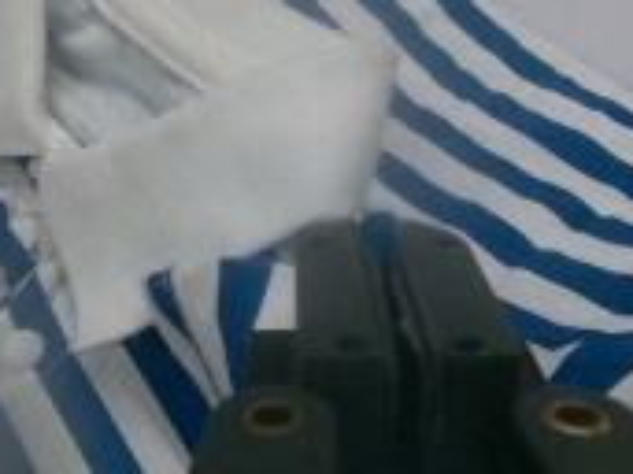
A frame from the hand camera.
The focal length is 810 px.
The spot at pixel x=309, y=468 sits 64 millimeters from the camera.
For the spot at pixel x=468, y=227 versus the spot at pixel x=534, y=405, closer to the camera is the spot at pixel x=534, y=405.
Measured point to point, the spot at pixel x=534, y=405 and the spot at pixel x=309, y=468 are 22 millimeters apart.
